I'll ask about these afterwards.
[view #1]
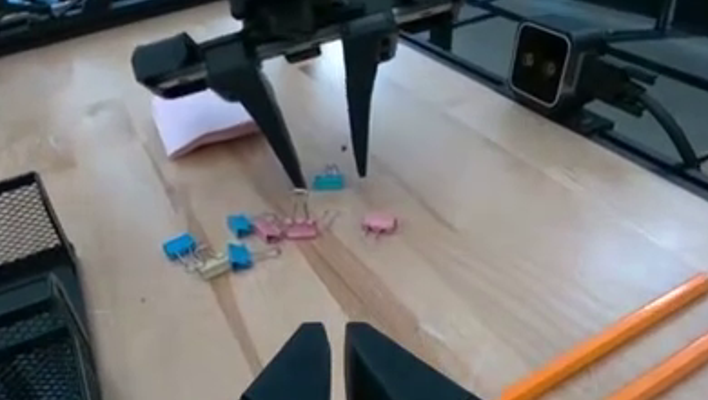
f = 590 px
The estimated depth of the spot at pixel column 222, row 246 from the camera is 300mm.
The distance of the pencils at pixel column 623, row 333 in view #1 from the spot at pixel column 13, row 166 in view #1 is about 384mm.
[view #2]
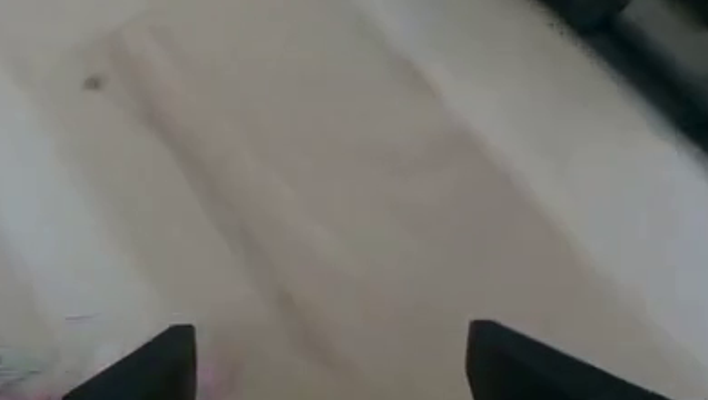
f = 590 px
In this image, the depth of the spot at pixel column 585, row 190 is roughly 165mm.
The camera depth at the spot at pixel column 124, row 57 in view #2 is 165mm.
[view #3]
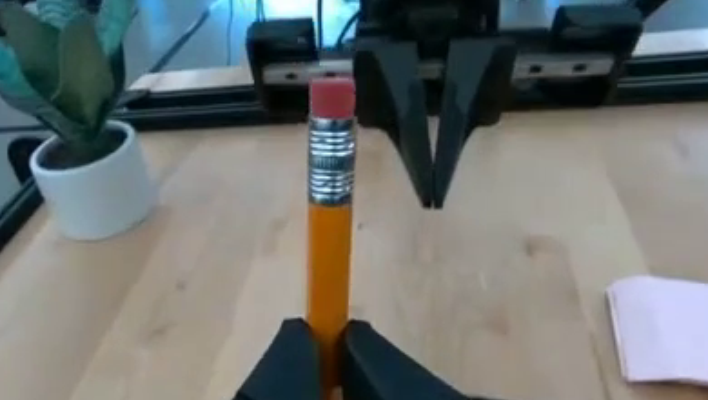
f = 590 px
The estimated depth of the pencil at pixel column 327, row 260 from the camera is 102mm.
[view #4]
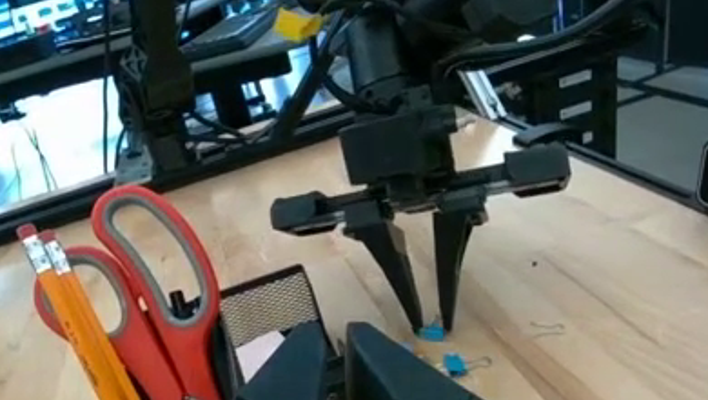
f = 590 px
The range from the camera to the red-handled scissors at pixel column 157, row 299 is 232mm.
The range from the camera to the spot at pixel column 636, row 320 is 354mm.
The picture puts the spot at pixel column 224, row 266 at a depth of 518mm.
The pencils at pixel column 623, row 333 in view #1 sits 238mm from the camera.
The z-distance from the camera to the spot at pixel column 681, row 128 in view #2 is 176mm.
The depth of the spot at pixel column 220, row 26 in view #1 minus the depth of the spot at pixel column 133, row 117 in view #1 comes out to 168mm.
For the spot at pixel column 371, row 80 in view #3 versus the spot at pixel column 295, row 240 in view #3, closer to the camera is the spot at pixel column 371, row 80 in view #3.
